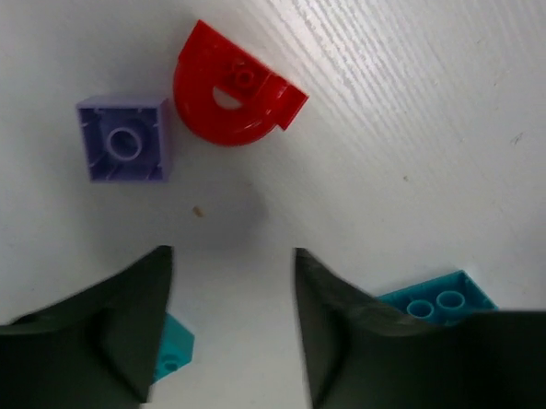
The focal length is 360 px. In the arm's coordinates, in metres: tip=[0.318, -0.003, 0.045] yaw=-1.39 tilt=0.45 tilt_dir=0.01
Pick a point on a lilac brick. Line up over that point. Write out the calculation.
Lilac brick: pixel (123, 127)
Spot straight below the gripper: (228, 218)
Error right in the image ≈ -0.040 m
Error up in the image ≈ 0.050 m
Image right, in the arm's axes = (cos(yaw), sin(yaw)) = (cos(-1.39), sin(-1.39)) = (0.180, -0.984)
Image up, in the arm's axes = (-sin(yaw), cos(yaw)) = (0.984, 0.180)
Move = error right × image right + error up × image up = -0.040 × (0.180, -0.984) + 0.050 × (0.984, 0.180) = (0.042, 0.048) m
Target = tip + move = (0.318, -0.003) + (0.042, 0.048) = (0.360, 0.045) m
Distance to move = √(0.042² + 0.048²) = 0.064 m
Lined up before moving (within 0.02 m)? 0.064 ≥ 0.02, so no
